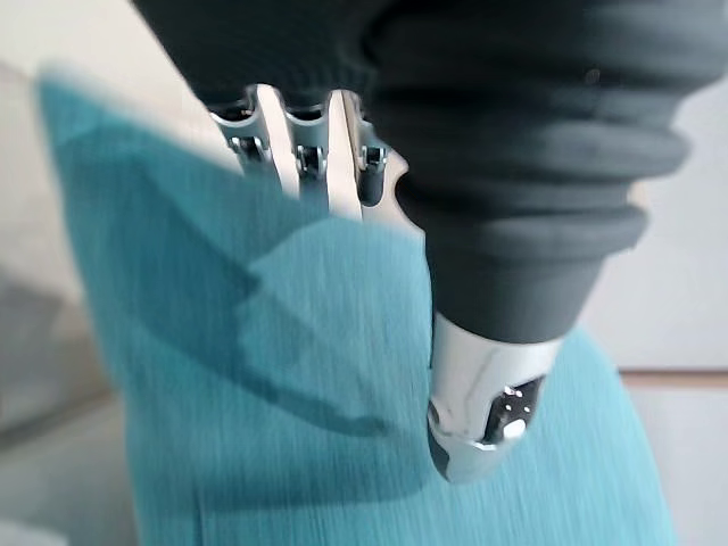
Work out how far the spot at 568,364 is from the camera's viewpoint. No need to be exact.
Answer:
13 cm
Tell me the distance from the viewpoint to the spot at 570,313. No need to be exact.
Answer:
7 cm
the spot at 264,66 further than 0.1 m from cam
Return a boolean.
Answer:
false
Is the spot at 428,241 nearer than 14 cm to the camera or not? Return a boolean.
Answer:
true
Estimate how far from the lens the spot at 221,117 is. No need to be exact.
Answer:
12 cm
